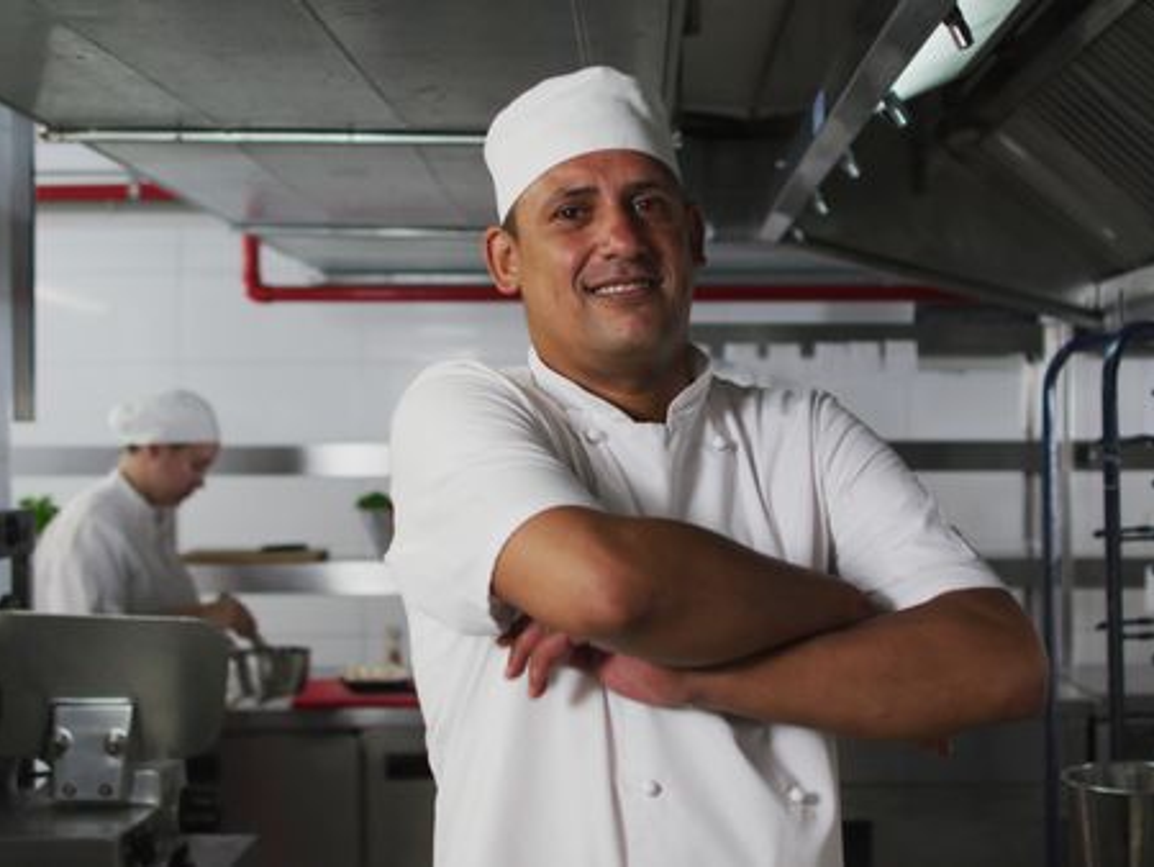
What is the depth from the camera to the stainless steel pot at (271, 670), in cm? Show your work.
Opposite edges: (234, 674), (309, 674)
Real size across the view: about 19.2 cm
Size in the image = 309 - 234 = 75 px
Focal length: about 1570 px
Depth = focal length * real size / size in the image = 1570 * 19.2 / 75 = 401.9 cm
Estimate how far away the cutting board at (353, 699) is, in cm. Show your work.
Opposite edges: (292, 700), (416, 697)
Real size across the view: about 32.6 cm
Size in the image = sqrt((416 - 292)^2 + (700 - 697)^2) = 124 px
Depth = focal length * real size / size in the image = 1570 * 32.6 / 124 = 412.8 cm
